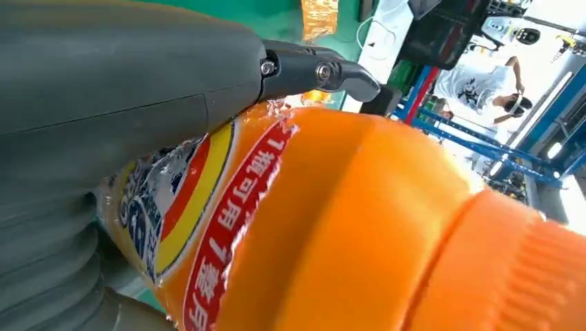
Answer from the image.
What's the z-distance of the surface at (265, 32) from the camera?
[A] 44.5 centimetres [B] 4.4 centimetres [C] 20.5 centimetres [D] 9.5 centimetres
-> A
